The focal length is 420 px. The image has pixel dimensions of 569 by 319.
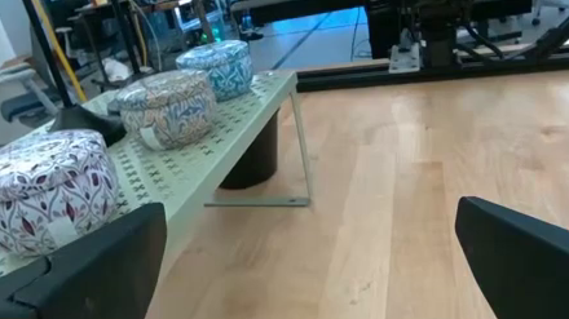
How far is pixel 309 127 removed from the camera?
619 millimetres

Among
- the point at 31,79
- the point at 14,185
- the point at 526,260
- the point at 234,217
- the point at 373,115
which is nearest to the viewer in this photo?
the point at 526,260

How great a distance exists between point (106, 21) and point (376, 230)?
200.10 inches

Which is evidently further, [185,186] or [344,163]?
[344,163]

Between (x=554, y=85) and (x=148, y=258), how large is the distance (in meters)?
0.663

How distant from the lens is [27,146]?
18.6 cm

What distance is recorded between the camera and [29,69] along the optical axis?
3.112 meters

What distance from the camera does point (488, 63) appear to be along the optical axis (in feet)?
2.214

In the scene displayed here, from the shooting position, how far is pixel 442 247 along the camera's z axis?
0.345 metres

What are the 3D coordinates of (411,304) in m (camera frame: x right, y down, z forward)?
(0.088, 0.101, 0.298)

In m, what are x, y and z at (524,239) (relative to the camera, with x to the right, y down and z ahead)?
(0.047, 0.016, 0.085)

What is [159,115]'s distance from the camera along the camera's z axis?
24.9 centimetres

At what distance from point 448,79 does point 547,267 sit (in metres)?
0.676

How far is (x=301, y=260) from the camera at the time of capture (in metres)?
0.359

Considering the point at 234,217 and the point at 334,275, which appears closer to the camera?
the point at 334,275

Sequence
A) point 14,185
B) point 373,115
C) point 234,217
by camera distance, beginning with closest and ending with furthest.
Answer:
point 14,185, point 234,217, point 373,115

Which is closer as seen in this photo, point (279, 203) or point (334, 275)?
point (334, 275)

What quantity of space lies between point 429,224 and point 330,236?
0.287ft

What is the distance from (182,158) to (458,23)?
57.7 cm

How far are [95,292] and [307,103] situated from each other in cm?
65.3

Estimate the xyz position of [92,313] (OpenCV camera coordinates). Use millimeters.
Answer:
(-33, 27, 72)

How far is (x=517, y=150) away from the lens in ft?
1.496

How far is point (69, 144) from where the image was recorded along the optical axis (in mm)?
182
